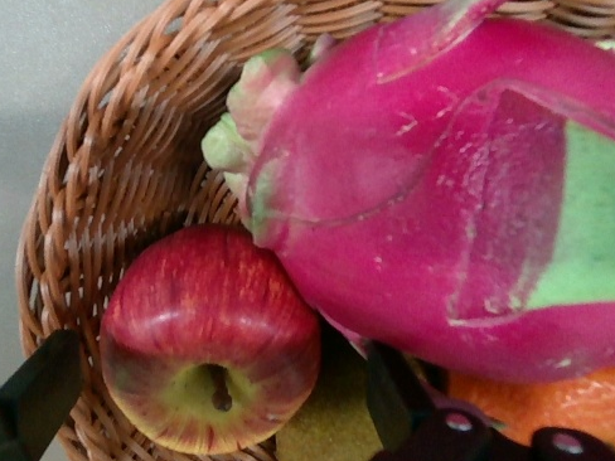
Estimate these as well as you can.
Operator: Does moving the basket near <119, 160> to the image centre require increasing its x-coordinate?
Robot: Yes
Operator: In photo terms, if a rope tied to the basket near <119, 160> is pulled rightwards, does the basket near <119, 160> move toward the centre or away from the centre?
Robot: Toward the centre
